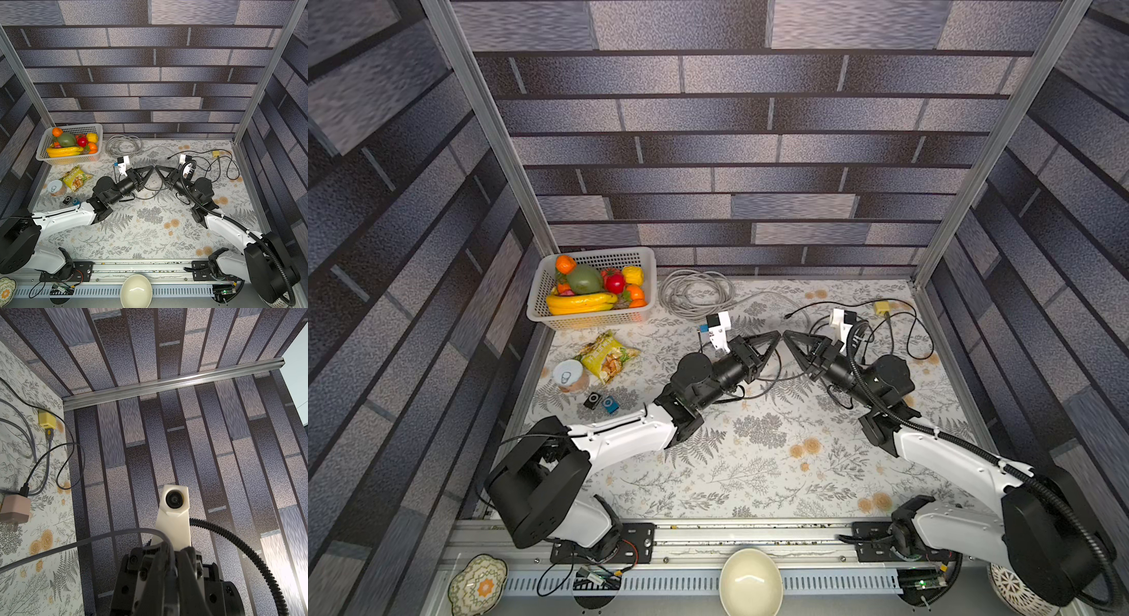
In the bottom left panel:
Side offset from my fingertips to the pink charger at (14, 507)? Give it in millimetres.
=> Left by 284 millimetres
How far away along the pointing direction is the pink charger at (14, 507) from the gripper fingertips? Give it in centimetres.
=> 18.5 centimetres
